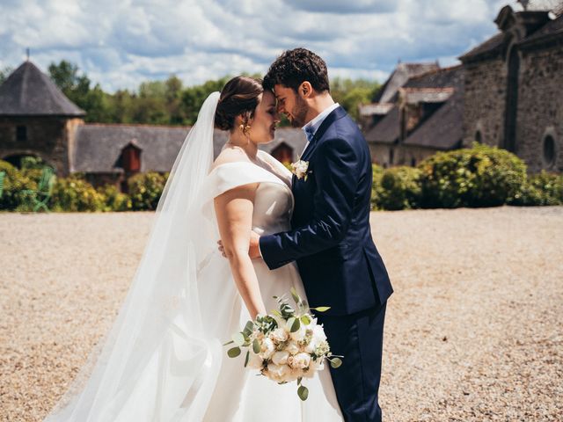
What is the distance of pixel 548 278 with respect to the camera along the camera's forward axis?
773 centimetres

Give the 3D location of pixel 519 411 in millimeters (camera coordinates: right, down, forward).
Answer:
(1752, 1474, 4102)

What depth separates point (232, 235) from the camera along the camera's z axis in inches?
106

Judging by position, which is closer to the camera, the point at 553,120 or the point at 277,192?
the point at 277,192

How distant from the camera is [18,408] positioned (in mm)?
4270

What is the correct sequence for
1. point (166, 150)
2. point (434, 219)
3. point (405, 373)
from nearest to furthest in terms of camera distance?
point (405, 373)
point (434, 219)
point (166, 150)

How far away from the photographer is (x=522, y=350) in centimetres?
528

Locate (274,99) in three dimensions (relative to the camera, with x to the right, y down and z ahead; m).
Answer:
(-0.03, -0.58, 2.88)

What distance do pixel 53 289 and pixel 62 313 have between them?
121cm

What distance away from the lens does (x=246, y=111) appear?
114 inches

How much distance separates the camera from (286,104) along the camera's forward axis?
9.26ft

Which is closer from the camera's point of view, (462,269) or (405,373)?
(405,373)

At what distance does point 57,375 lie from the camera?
4.89 m

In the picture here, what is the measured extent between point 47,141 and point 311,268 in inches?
1419

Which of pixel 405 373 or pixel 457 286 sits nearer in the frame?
pixel 405 373

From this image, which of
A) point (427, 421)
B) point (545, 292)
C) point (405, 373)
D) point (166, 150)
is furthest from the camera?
point (166, 150)

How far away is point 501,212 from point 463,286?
6.34 meters

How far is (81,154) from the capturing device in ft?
125

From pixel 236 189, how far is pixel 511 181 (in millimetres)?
12835

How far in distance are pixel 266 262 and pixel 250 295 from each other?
18cm

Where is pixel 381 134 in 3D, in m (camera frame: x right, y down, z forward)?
(5.94, -4.53, 33.12)

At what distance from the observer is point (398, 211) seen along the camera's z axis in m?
14.2

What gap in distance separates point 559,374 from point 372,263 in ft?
9.18
